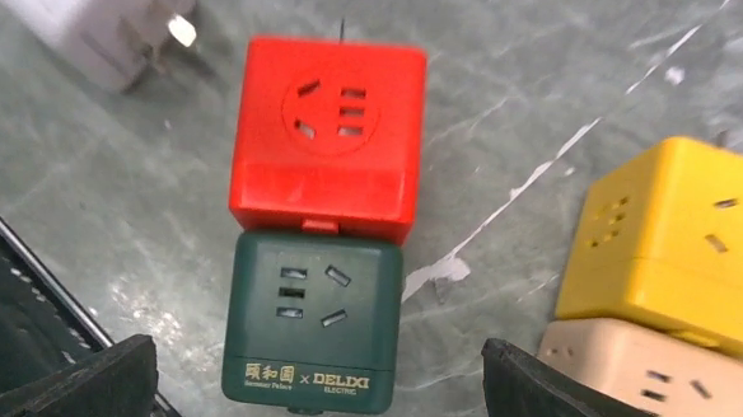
A scanner reads this picture one horizontal line at a time, beginning with the top line. Which of the red cube socket @ (x=333, y=94) or the dark green cube socket @ (x=314, y=282) does it reach first? The red cube socket.
If the image is turned a quarter turn clockwise, does the red cube socket @ (x=333, y=94) end up higher or lower than the white power strip? Lower.
Which way does the white power strip travel if it's shoved outward, away from the photo's middle, right or left? Left.
If each object's y is its pixel distance from the top edge of the image, which is farther from zero, the red cube socket @ (x=333, y=94) or the white power strip? The red cube socket.
